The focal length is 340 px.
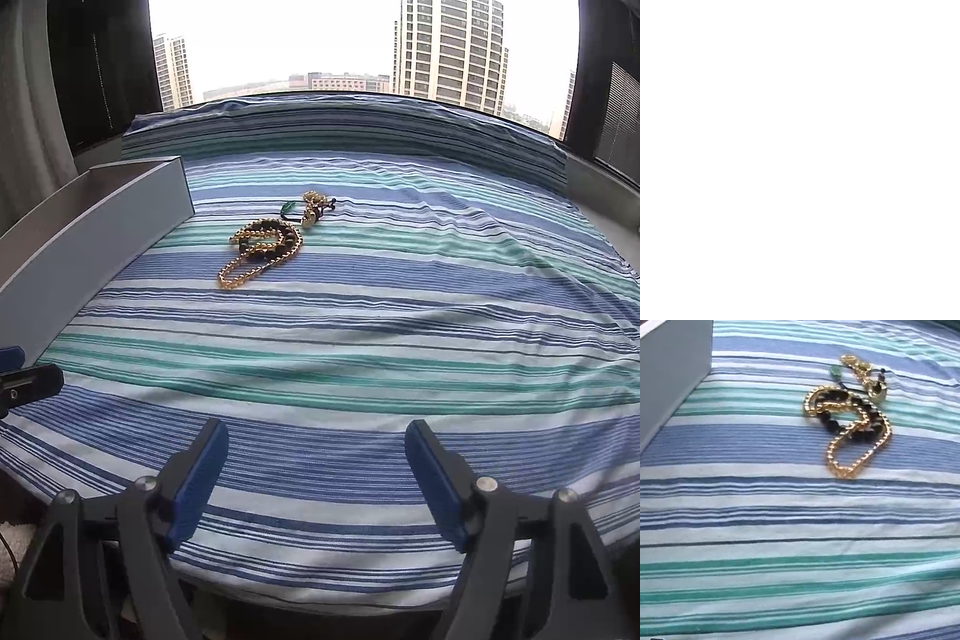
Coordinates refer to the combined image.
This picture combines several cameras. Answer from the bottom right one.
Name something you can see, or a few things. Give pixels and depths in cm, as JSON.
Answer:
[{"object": "bedsheet", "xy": [850, 573], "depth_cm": 19.6}]

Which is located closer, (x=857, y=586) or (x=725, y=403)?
(x=857, y=586)

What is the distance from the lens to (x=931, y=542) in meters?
0.226

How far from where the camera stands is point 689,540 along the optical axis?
0.632 ft

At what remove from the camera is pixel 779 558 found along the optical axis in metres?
0.195

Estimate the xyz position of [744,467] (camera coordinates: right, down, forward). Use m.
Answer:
(-0.039, -0.009, 0.239)

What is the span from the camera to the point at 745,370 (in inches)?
13.10

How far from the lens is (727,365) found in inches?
13.18

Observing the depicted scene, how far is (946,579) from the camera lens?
0.206m

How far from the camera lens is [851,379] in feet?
1.177

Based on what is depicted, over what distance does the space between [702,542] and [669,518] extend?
0.027 meters

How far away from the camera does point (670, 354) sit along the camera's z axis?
0.757 feet

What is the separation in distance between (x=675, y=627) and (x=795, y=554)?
3.19 inches

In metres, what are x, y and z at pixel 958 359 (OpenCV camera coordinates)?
(0.257, -0.212, 0.503)

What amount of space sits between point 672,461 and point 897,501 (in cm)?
16.4

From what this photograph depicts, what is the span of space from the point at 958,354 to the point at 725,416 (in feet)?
1.453

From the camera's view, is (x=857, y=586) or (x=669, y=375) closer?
(x=857, y=586)

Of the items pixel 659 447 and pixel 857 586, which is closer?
pixel 857 586
